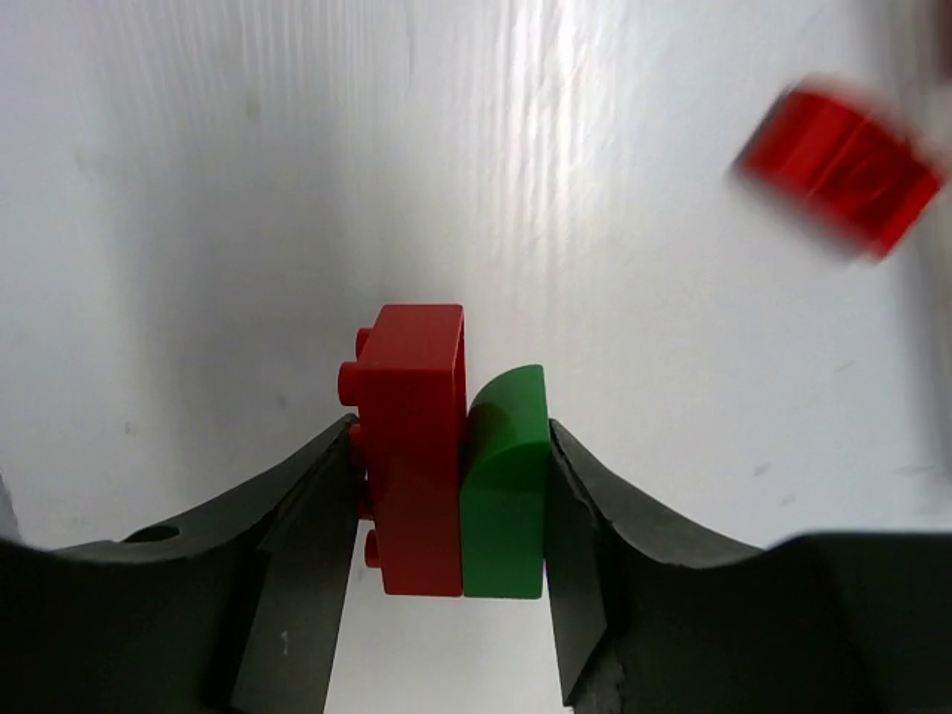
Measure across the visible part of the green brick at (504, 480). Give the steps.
Actual span ≈ 5.4 cm
Edge pixels: (499, 597), (510, 371)
Span in pixels = √((510 − 499)² + (597 − 371)²) = 226 px
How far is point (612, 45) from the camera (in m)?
0.188
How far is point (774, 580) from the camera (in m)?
0.038
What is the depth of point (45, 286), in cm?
19.7
